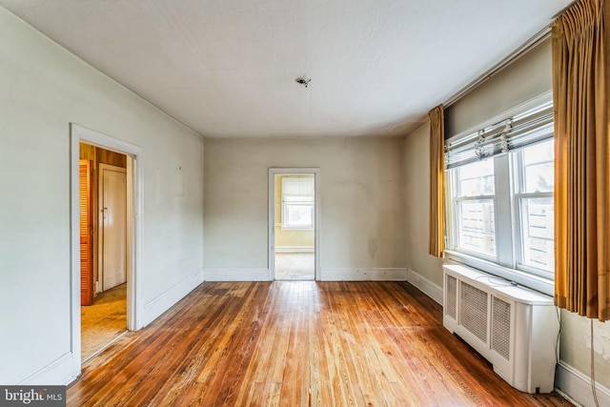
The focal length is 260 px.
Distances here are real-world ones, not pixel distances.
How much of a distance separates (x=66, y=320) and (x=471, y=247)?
3.98m

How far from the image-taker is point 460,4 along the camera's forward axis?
1.56 m

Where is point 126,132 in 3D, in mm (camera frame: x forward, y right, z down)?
(2674, -1854, -732)

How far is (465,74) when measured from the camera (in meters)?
2.45

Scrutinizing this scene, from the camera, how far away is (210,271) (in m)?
4.73

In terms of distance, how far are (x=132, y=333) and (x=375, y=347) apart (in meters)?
2.56

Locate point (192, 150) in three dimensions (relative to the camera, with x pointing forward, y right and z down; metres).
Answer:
(4.25, -1.86, -0.88)

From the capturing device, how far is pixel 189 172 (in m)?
4.15

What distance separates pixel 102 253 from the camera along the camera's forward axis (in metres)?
4.06

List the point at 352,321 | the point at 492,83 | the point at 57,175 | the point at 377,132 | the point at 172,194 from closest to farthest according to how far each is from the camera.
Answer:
the point at 57,175 → the point at 492,83 → the point at 352,321 → the point at 172,194 → the point at 377,132

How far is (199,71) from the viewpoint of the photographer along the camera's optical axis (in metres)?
2.32

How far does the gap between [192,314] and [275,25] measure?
130 inches

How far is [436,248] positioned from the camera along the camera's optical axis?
132 inches

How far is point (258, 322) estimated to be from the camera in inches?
120

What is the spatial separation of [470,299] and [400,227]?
2.33 metres

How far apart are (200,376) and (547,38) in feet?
12.1

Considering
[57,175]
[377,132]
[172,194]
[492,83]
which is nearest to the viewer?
[57,175]

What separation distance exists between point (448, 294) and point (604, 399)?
1.27 meters

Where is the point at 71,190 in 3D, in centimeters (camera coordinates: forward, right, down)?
(203, -184, -11)

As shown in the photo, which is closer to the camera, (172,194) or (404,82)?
(404,82)

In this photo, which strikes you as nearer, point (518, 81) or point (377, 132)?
point (518, 81)

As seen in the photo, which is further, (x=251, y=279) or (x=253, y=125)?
(x=251, y=279)

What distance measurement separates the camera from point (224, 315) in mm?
3270
